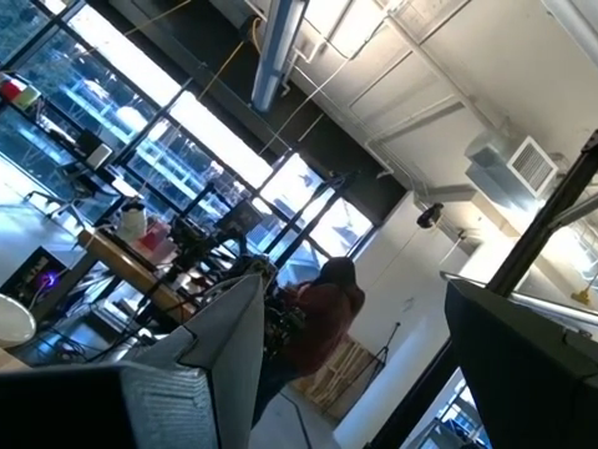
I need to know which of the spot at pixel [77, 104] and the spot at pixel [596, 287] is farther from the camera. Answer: the spot at pixel [77, 104]
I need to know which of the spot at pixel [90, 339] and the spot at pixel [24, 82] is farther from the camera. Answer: the spot at pixel [24, 82]
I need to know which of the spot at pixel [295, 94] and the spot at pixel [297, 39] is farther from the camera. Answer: the spot at pixel [295, 94]
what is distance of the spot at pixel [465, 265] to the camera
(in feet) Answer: about 15.9 feet
